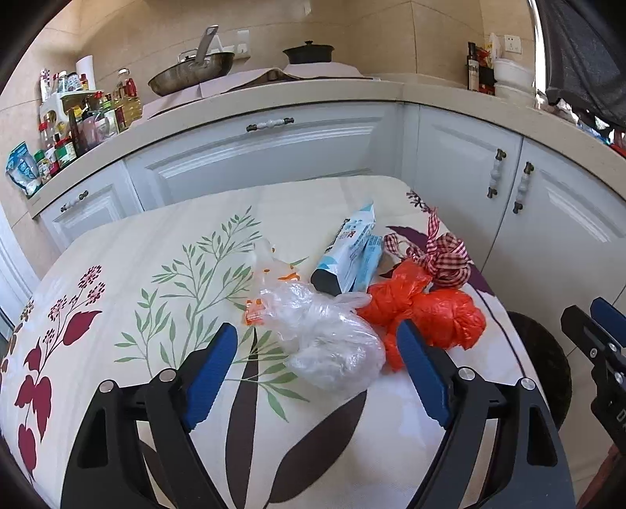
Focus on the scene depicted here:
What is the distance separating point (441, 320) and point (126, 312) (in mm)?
282

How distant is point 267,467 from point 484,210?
0.629m

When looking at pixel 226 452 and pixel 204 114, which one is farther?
pixel 204 114

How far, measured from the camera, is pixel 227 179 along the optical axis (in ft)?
1.874

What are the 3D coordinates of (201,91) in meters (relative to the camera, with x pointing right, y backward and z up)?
(-0.311, -0.474, 0.467)

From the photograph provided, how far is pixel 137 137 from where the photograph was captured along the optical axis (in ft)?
1.295

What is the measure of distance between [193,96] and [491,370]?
2.684 ft

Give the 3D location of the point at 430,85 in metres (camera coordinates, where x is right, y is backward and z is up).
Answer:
(0.294, -0.440, 0.455)

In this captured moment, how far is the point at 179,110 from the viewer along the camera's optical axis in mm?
403

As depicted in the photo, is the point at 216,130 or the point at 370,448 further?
the point at 216,130

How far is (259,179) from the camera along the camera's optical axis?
0.603m

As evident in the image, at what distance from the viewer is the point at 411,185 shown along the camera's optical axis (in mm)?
726

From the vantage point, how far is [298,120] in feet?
1.761

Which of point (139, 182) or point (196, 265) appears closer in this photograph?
point (196, 265)

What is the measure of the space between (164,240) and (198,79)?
0.595 metres

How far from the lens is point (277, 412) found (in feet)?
0.415

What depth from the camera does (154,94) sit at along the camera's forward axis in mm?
563

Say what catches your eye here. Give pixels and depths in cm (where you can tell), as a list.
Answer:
- beige countertop [313, 94]: 49.1 cm
- red checked ribbon [442, 255]: 14.1 cm
- flowered tablecloth [117, 251]: 28.9 cm
- black pot [309, 53]
- blue-white carton [348, 251]: 19.8 cm
- wok [192, 71]
